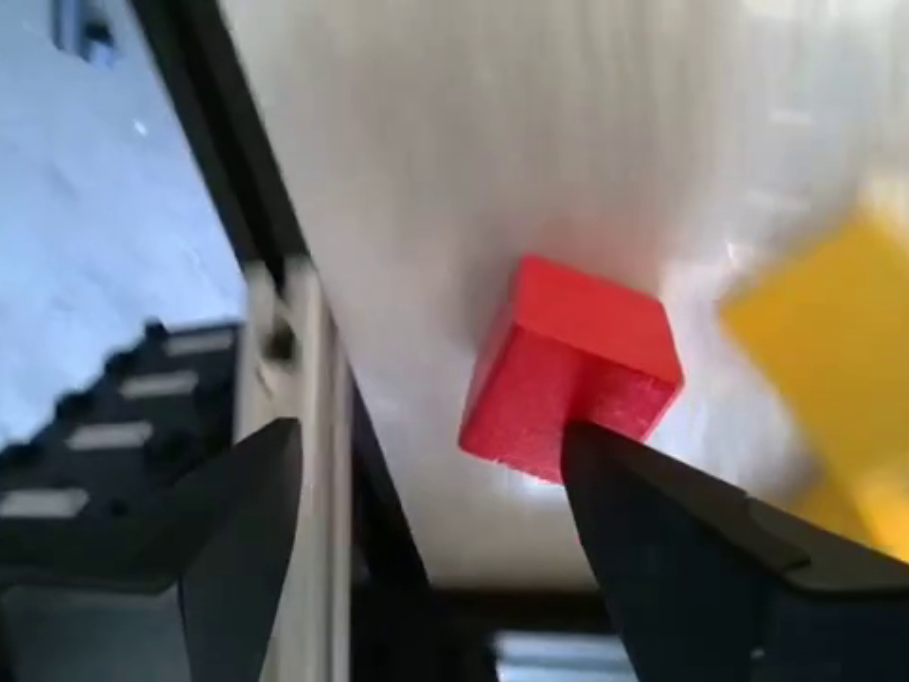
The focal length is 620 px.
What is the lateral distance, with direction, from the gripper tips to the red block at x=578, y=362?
Right: 2.1 centimetres.
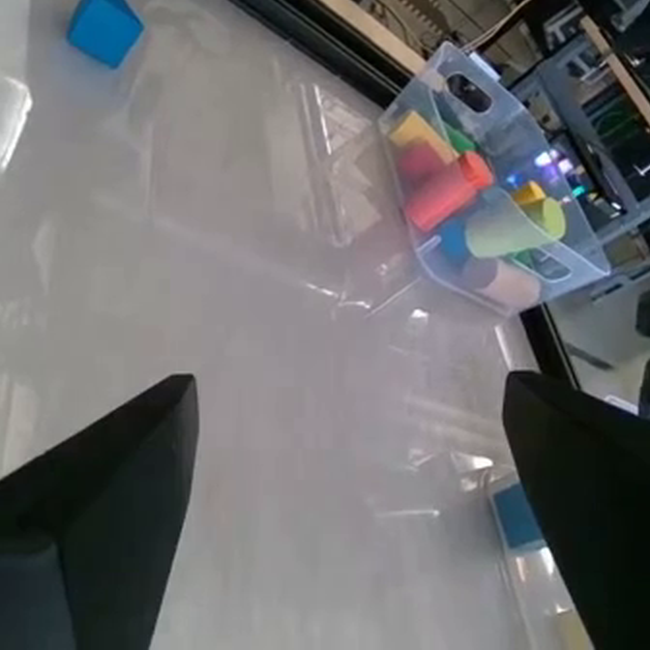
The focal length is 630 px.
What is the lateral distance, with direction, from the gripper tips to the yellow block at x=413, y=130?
Right: 8.4 centimetres.
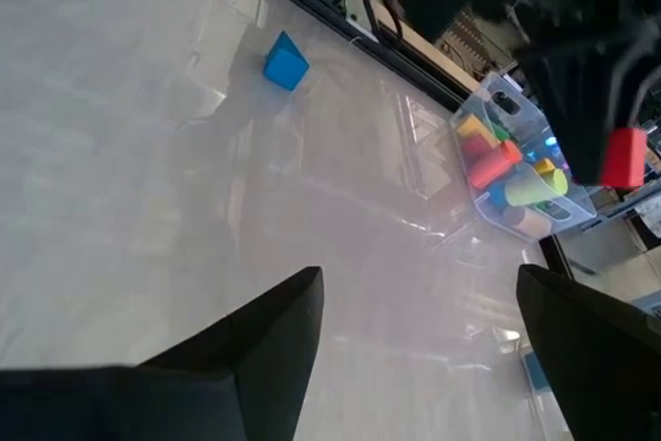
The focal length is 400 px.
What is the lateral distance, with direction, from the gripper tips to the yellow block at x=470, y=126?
Right: 10.0 centimetres.
